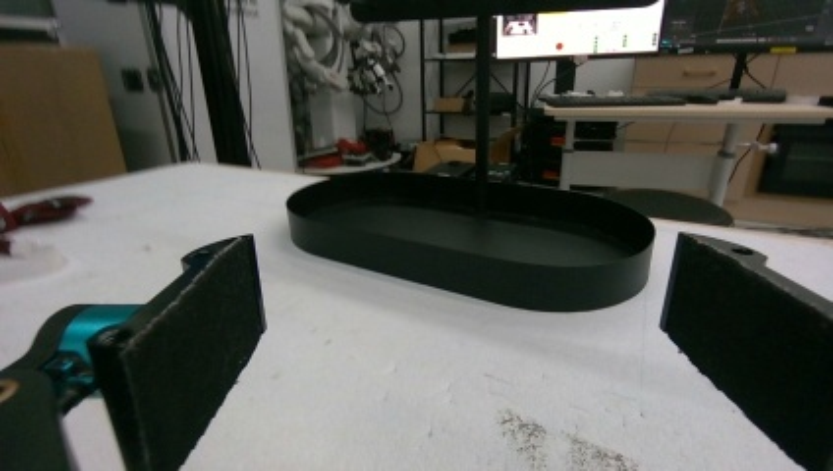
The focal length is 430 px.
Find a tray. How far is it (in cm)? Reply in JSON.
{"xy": [472, 240], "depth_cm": 35.6}
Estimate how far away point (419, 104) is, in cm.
323.9
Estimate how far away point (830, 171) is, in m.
1.93
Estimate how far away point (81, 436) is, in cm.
16.8
